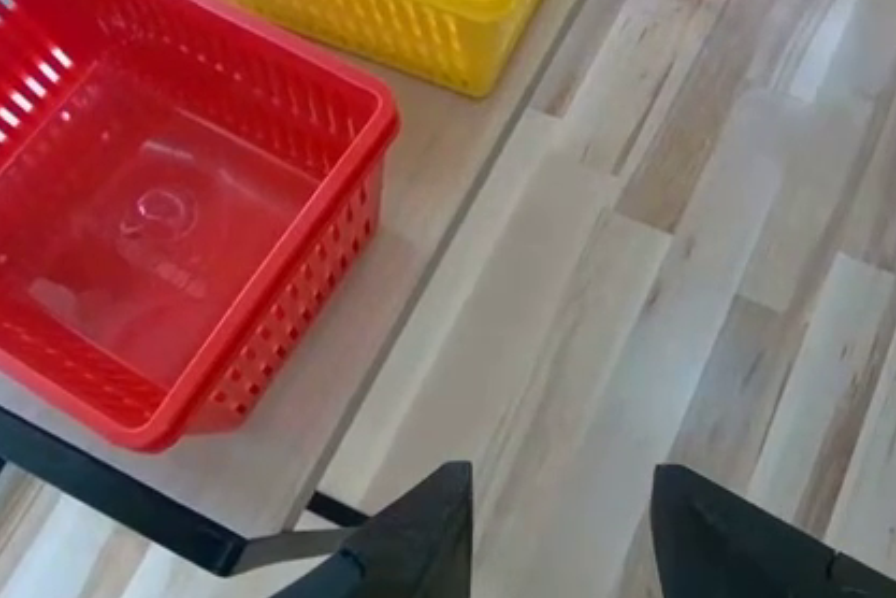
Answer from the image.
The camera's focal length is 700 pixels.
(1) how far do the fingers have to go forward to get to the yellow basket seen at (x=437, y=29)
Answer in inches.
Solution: About 6.3 in
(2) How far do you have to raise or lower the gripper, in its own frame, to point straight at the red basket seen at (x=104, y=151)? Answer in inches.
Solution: Up by 1.8 in
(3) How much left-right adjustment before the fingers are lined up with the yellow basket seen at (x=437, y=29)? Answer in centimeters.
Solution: Left by 3.6 cm
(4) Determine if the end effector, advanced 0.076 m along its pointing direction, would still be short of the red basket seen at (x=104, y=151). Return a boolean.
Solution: True
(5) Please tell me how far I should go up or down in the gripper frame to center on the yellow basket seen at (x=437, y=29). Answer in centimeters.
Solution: Up by 8.5 cm
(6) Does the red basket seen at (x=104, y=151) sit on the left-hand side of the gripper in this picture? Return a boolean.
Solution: True
